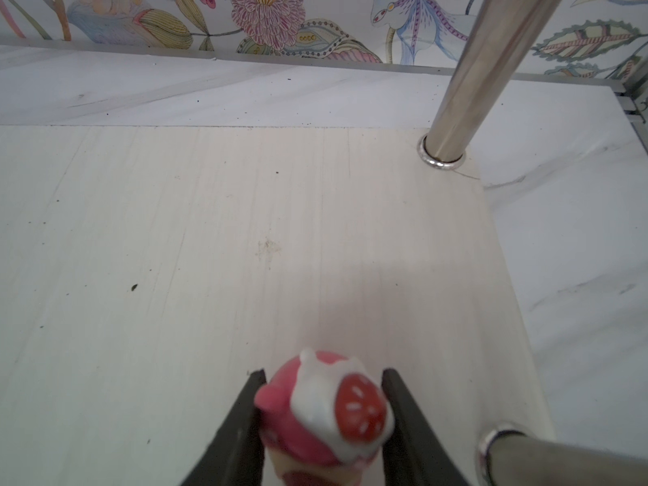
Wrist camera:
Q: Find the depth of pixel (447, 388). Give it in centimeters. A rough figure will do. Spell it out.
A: Thirteen centimetres
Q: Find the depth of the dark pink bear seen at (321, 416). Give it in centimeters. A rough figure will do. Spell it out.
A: Six centimetres
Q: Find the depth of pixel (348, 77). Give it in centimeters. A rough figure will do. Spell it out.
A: Thirty-one centimetres
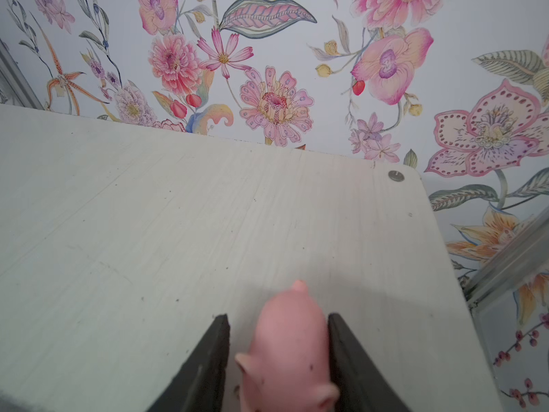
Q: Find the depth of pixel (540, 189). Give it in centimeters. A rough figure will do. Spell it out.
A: Thirty-six centimetres
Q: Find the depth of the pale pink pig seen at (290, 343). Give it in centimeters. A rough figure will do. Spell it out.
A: Eight centimetres
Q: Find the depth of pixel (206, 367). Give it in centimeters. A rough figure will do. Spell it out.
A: Seven centimetres
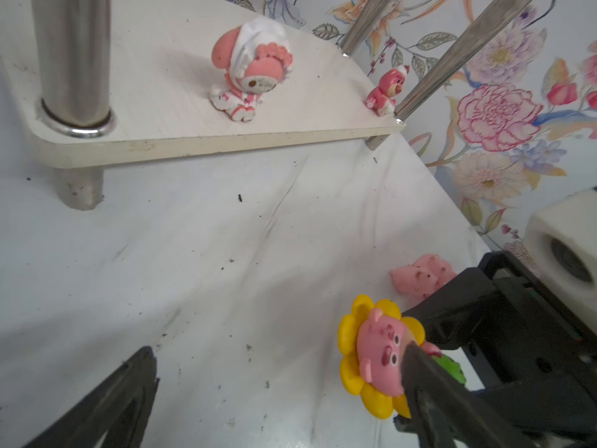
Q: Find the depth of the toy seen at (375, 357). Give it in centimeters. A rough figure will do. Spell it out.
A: Thirteen centimetres
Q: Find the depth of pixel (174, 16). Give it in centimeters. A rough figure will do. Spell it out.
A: Twenty-one centimetres
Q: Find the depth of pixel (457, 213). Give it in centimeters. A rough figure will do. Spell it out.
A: Fifty-nine centimetres
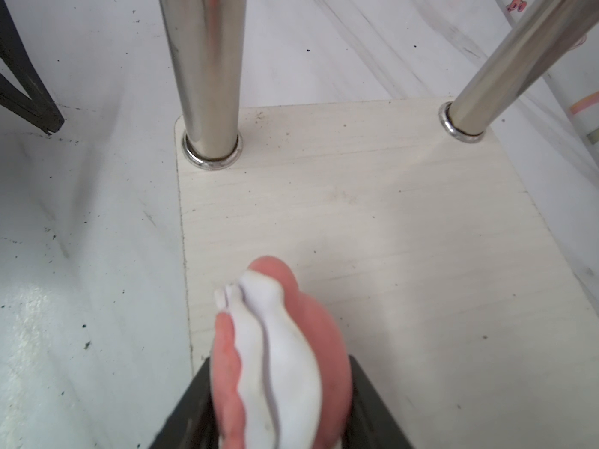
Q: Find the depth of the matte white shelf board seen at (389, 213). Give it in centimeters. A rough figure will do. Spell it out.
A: Sixteen centimetres
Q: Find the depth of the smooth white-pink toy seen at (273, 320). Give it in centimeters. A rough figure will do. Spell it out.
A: Seven centimetres
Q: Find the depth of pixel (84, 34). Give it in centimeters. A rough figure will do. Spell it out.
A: Twenty-three centimetres
